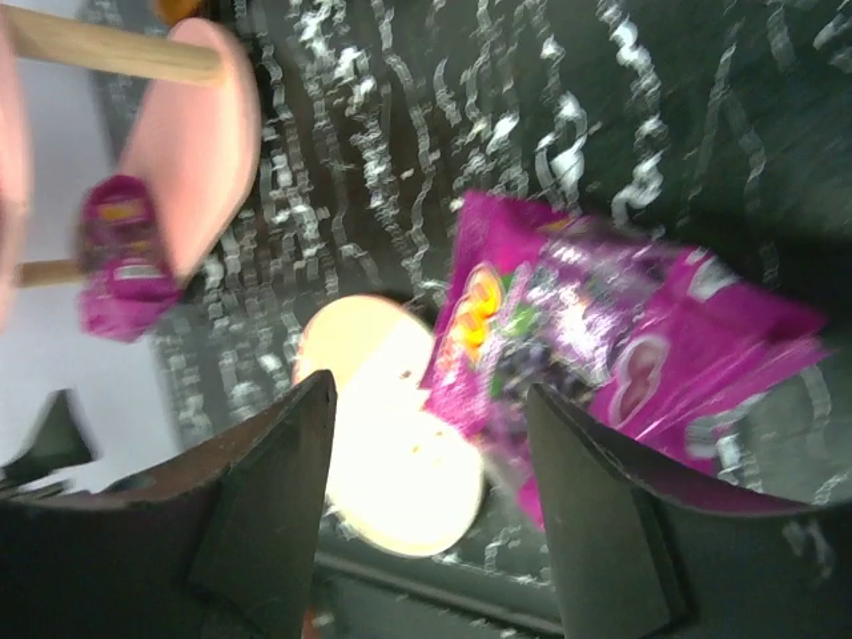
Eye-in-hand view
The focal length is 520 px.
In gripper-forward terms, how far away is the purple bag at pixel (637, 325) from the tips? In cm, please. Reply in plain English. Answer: The purple bag at pixel (637, 325) is 5.0 cm ahead.
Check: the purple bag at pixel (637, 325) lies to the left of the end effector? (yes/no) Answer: No.
